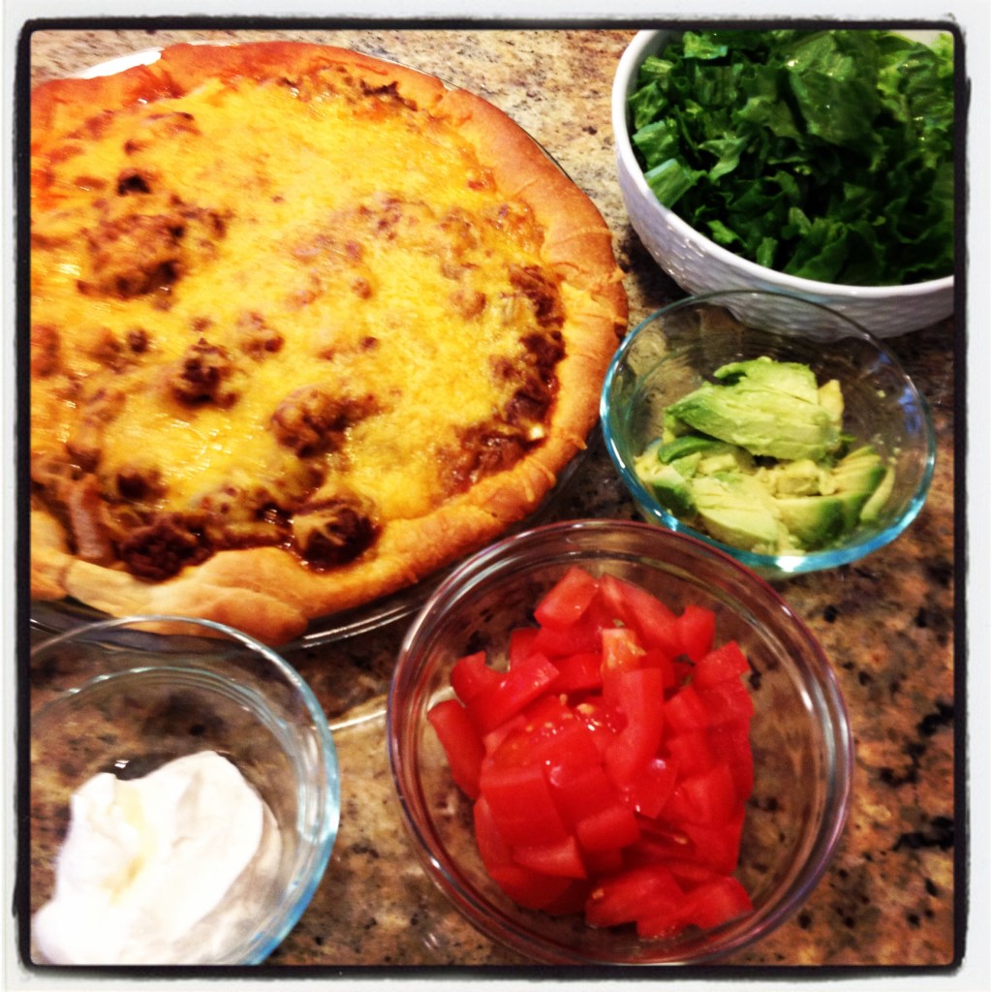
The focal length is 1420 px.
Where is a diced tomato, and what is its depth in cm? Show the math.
Location: (608, 758)
Opposite edges: (561, 579), (656, 937)
Apparent span = √((656 − 561)² + (937 − 579)²) = 370 px
Real span ≈ 10.8 cm
Depth = focal length × real span / apparent span = 1420 × 10.8 / 370 = 41.4 cm
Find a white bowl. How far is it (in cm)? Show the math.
Location: (734, 269)
Opposite edges: (615, 140), (895, 334)
Apparent span = √((895 − 615)² + (334 − 140)²) = 341 px
Real span ≈ 11.4 cm
Depth = focal length × real span / apparent span = 1420 × 11.4 / 341 = 47.5 cm
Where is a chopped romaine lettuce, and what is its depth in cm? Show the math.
Location: (808, 148)
Opposite edges: (632, 97), (953, 193)
Apparent span = √((953 − 632)² + (193 − 97)²) = 335 px
Real span ≈ 11.2 cm
Depth = focal length × real span / apparent span = 1420 × 11.2 / 335 = 47.5 cm
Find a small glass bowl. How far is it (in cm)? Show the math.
Location: (776, 734)
Opposite edges: (399, 659), (848, 801)
Apparent span = √((848 − 399)² + (801 − 659)²) = 471 px
Real span ≈ 14.4 cm
Depth = focal length × real span / apparent span = 1420 × 14.4 / 471 = 43.4 cm
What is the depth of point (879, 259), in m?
0.472
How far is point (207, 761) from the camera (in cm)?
42.8
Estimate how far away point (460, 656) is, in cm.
44.6
